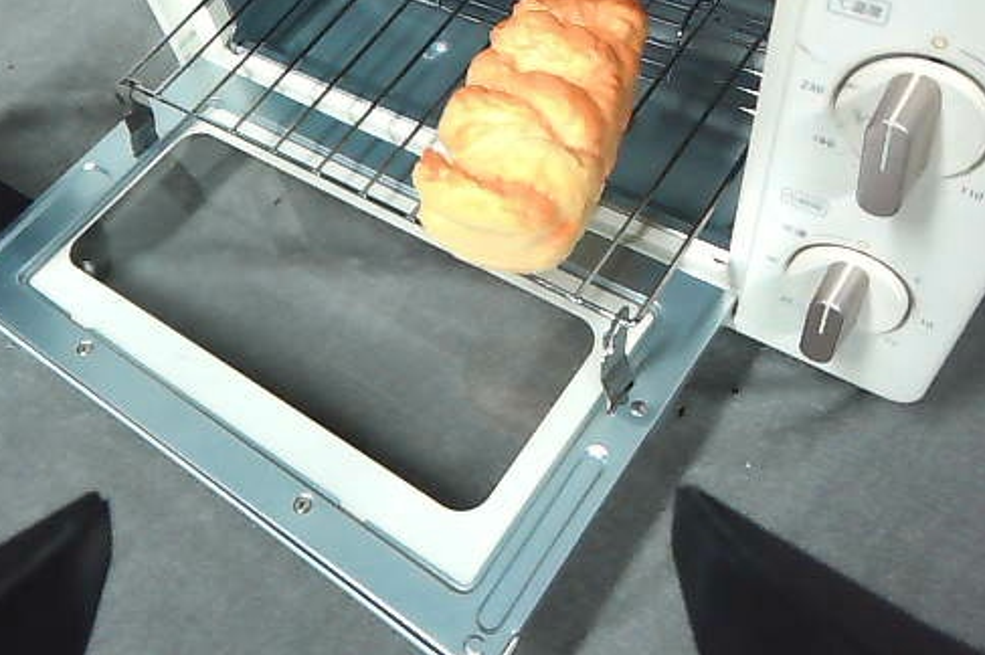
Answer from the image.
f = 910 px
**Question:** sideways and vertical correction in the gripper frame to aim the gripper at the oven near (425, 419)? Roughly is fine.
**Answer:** 1 inch to the right and 4 inches down

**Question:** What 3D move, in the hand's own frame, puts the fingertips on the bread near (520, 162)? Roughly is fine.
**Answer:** 2 inches to the right, 0 inches up and 7 inches forward

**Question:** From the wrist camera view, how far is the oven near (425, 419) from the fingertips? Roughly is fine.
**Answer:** approximately 10 inches

